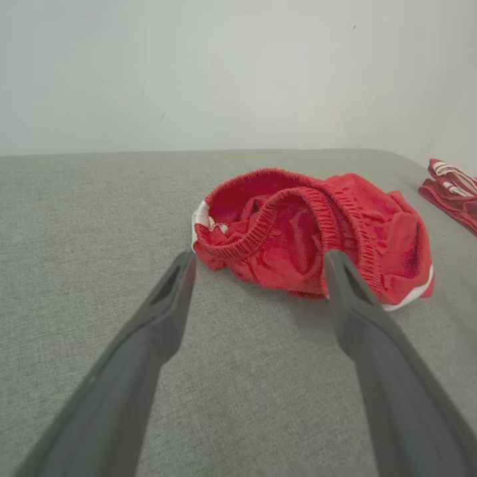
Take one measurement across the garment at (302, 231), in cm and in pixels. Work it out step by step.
True size ≈ 17.1 cm
Opposite edges: (194, 214), (429, 251)
Apparent size = sqrt((429 - 194)^2 + (251 - 214)^2) = 238 px
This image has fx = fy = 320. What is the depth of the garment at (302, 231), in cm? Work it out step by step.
Depth = focal length * true size / apparent size = 320 * 17.1 / 238 = 23.0 cm
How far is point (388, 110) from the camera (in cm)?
81.9
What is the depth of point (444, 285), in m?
0.312
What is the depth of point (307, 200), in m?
0.204
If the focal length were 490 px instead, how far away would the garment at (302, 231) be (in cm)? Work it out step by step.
Depth = focal length * true size / apparent size = 490 * 17.1 / 238 = 35.2 cm
